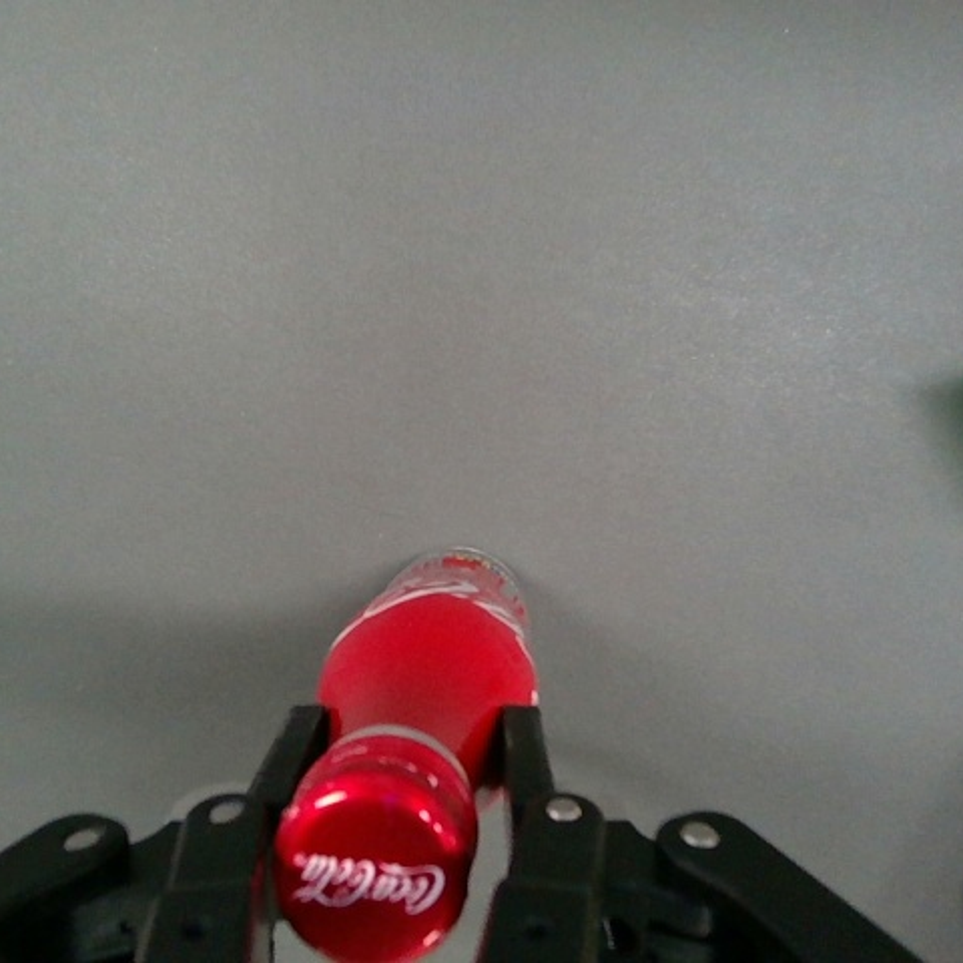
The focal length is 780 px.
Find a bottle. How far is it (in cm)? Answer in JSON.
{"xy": [378, 831], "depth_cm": 11.4}
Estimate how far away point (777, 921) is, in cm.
8.4
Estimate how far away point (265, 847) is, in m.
0.112
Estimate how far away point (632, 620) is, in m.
0.289
